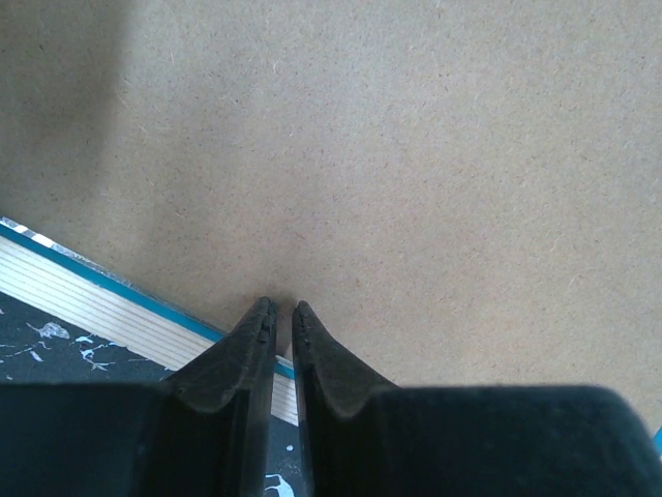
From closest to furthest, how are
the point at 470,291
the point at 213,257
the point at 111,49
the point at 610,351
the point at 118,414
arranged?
the point at 118,414, the point at 111,49, the point at 213,257, the point at 470,291, the point at 610,351

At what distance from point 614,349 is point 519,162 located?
3.82 inches

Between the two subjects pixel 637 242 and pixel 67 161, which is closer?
pixel 67 161

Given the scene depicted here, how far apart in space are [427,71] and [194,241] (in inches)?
3.61

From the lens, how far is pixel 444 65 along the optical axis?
0.479 feet

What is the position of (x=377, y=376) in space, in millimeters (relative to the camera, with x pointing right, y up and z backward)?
(9, -24, -86)

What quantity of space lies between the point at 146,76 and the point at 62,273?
0.221 feet

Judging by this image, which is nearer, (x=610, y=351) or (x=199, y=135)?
(x=199, y=135)

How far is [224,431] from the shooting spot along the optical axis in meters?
0.055

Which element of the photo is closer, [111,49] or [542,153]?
[111,49]

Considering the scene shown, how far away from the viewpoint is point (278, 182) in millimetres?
143

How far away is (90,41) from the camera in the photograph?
119 millimetres

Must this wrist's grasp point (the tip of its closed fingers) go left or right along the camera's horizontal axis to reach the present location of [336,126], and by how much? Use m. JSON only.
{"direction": "right", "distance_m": 0.018}

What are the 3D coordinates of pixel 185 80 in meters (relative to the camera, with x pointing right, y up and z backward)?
(-0.043, 0.049, -0.128)

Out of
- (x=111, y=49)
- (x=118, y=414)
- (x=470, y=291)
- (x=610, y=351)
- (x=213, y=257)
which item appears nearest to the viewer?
(x=118, y=414)

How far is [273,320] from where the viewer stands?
0.142 m

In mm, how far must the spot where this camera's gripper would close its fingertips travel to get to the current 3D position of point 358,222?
38

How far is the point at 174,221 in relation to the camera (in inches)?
5.44

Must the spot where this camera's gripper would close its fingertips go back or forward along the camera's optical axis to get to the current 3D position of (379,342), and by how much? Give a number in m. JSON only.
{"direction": "forward", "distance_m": 0.020}

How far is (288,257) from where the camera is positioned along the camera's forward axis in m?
0.150

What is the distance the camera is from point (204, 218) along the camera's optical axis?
140mm

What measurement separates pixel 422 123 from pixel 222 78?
6.5 centimetres

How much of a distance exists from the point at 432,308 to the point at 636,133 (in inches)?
3.77

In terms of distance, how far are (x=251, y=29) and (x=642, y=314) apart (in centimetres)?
18.9

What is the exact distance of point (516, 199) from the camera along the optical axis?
16.5cm

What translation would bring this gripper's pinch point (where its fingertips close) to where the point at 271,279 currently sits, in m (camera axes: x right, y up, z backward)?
(-0.004, 0.009, -0.002)

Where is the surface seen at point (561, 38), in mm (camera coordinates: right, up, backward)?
(75, 69, -153)
